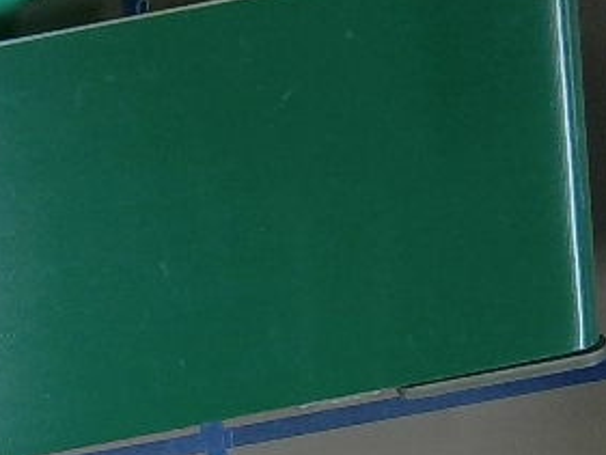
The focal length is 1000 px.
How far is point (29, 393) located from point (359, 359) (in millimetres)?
123

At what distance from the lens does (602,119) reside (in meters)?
0.442

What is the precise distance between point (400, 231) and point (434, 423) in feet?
0.447

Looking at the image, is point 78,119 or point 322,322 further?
point 322,322

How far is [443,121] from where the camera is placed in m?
0.358

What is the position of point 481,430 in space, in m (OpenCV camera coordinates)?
(0.082, 0.094, 0.470)

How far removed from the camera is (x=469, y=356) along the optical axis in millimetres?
379

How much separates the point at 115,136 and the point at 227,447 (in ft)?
0.567

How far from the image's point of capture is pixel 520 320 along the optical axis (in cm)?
37.9

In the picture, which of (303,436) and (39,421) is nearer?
(39,421)

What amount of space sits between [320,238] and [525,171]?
7.6 centimetres

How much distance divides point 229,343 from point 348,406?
0.110 metres

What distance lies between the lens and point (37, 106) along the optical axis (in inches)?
13.24

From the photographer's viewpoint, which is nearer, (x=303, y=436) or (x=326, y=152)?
(x=326, y=152)

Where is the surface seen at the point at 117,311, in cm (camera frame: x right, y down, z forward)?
(-6.7, 3.0, 35.6)

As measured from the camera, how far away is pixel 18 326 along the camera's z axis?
13.86 inches

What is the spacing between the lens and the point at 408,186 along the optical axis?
0.362 m

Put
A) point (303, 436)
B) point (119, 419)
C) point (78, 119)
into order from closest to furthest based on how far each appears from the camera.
point (78, 119) → point (119, 419) → point (303, 436)

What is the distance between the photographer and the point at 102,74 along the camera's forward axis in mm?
337

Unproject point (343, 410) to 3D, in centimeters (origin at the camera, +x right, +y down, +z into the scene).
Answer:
(1.9, 8.4, 45.7)

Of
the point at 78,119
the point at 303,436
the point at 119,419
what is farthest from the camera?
the point at 303,436

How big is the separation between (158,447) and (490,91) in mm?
214

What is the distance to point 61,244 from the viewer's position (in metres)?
0.348
